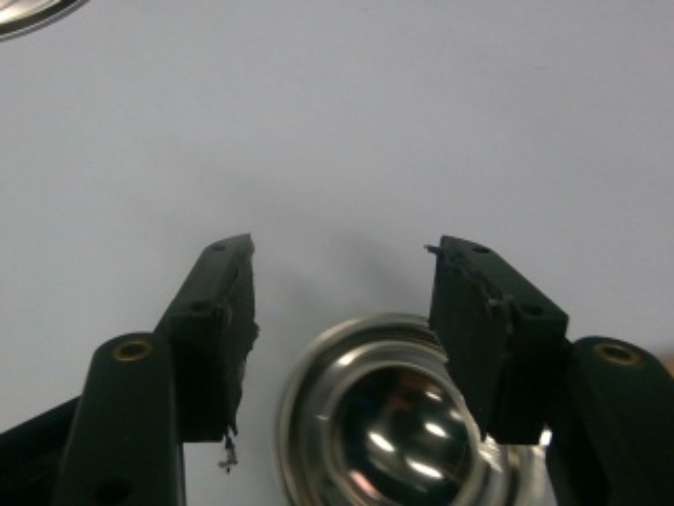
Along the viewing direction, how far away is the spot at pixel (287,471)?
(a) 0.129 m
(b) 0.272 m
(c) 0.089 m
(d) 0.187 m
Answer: a
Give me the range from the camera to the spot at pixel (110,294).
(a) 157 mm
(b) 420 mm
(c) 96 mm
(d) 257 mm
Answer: a
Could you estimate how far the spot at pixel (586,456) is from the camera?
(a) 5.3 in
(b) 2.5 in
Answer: b
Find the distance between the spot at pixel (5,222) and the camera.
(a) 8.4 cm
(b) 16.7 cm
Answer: b
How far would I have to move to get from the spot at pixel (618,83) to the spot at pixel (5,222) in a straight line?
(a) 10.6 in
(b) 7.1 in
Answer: a
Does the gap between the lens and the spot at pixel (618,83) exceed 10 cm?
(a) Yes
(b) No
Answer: a
